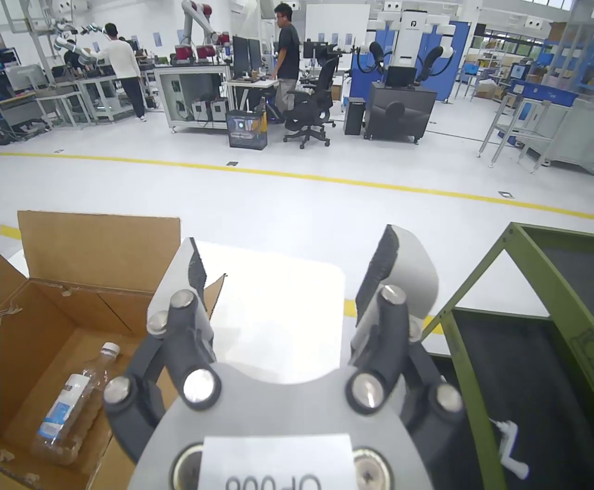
The distance from the camera to the surface at (453, 211) exceeds that to the green cart @ (461, 354) by 1.30 m.
From the look of it, the surface at (40, 217) is 0.37 m from the camera.
Comparing the surface at (338, 133) with the surface at (130, 166), the nearer to the camera is the surface at (130, 166).
The surface at (111, 12) sits 4.51 m from the camera.
The camera sees the surface at (268, 185) at a depth of 2.16 m.
Relative to the camera, the surface at (490, 210) sits at a depth of 1.89 m.
